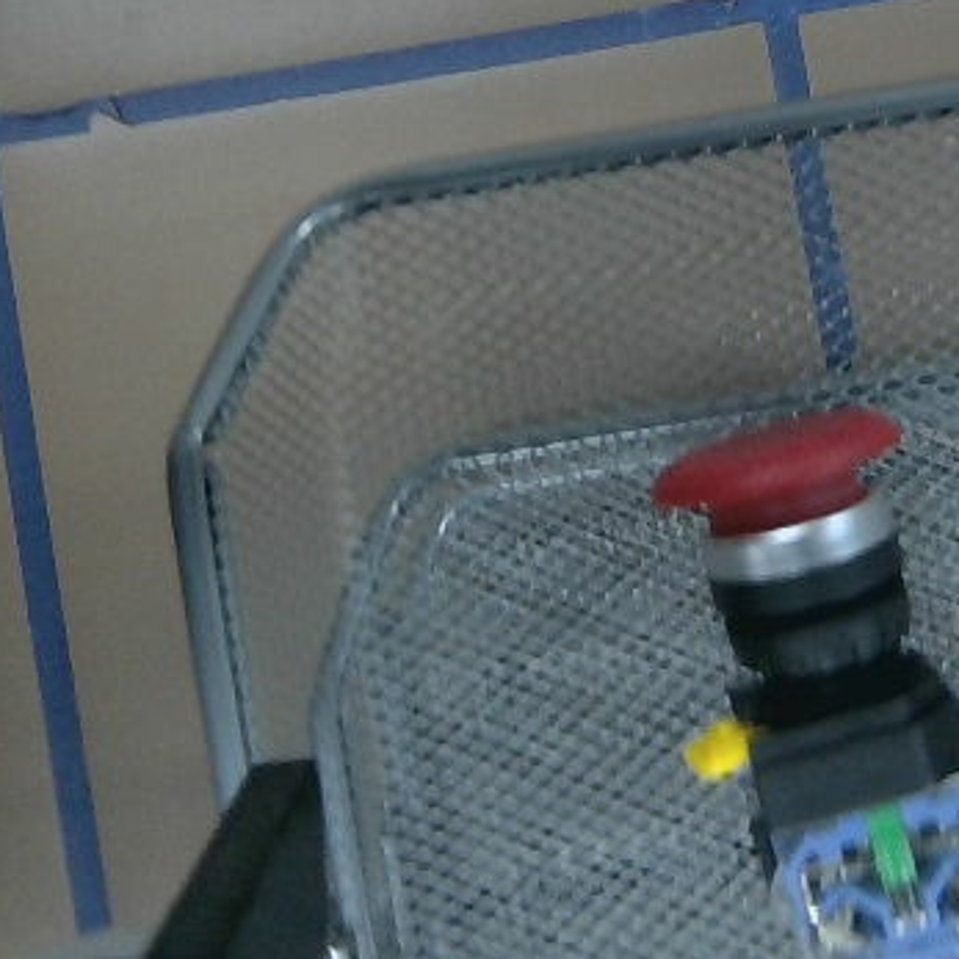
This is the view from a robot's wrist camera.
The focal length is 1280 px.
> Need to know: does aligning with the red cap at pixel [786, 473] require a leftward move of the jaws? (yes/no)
no
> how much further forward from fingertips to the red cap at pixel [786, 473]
0.073 m
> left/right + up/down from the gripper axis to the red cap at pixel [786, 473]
right 0.019 m and up 0.025 m
